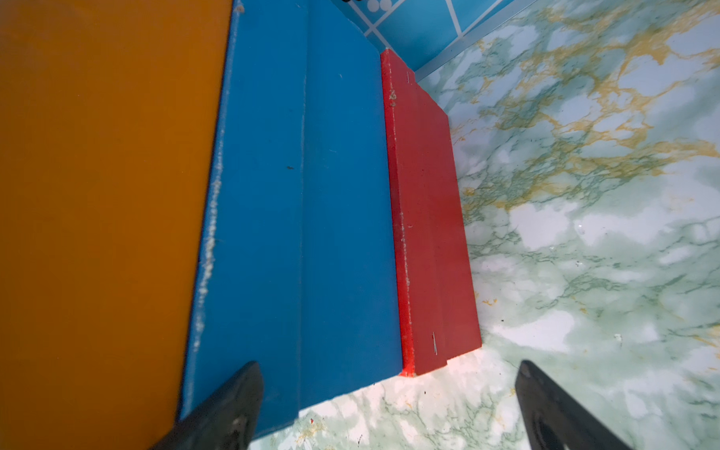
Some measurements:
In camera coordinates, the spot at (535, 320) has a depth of 214 mm.
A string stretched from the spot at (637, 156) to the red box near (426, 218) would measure 165 mm.
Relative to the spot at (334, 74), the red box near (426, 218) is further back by 33 mm.
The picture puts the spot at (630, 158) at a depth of 188 mm.
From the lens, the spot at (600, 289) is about 188 mm away.
